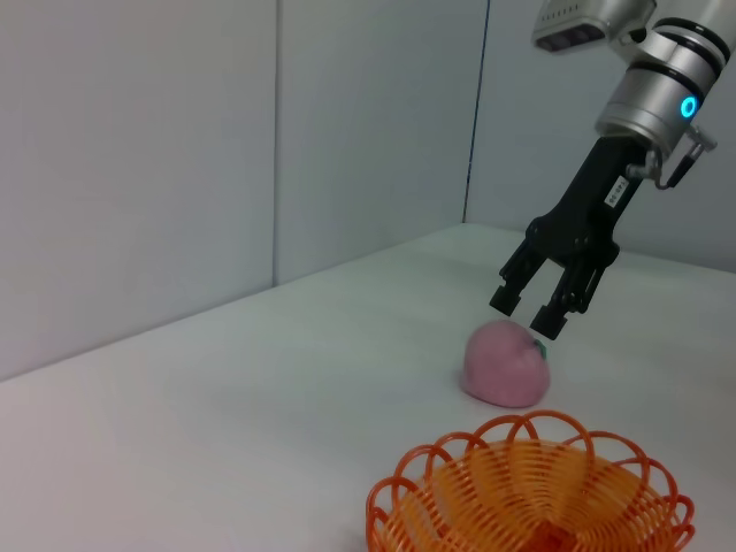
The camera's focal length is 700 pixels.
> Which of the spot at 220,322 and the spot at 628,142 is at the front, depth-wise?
The spot at 628,142
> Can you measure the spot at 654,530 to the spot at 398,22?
55.8 centimetres
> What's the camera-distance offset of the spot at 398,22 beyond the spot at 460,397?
23.8 centimetres
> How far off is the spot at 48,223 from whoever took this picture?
47.0 centimetres
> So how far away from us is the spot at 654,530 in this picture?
32.6 centimetres
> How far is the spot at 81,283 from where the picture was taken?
50.1 centimetres
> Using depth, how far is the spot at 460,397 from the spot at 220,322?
21.7 centimetres
